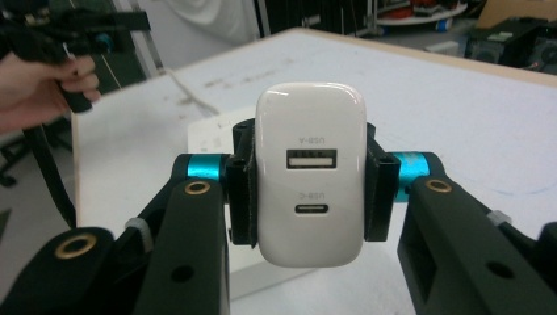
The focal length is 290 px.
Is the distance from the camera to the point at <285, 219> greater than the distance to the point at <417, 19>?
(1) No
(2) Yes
(1)
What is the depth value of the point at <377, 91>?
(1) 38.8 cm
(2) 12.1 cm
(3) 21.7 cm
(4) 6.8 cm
(1)
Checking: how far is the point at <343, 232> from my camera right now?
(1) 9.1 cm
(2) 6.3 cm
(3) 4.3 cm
(1)
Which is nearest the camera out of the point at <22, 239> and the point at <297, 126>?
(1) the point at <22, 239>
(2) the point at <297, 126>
(2)
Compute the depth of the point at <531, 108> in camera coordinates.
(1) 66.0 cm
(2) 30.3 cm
(2)
